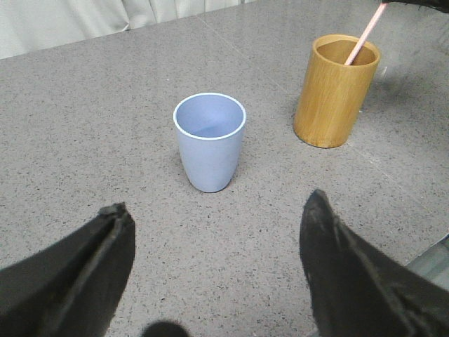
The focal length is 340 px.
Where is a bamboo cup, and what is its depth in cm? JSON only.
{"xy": [335, 87], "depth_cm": 41.6}
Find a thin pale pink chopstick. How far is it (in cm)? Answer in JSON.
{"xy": [376, 17], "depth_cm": 42.0}
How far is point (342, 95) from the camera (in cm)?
42.2
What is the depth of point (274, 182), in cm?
44.2
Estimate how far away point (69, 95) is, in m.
0.56
